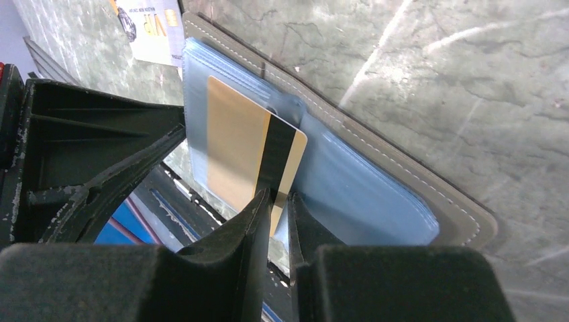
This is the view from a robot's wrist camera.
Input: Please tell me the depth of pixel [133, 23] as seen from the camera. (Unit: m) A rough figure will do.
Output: 0.20 m.
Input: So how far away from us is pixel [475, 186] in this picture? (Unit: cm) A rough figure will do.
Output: I'd estimate 9 cm.
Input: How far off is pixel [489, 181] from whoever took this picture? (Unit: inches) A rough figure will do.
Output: About 3 in.
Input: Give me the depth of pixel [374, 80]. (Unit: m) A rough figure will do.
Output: Roughly 0.10 m from the viewpoint.
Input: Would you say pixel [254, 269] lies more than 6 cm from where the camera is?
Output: yep
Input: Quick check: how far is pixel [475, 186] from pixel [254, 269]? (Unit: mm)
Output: Just about 70 mm.
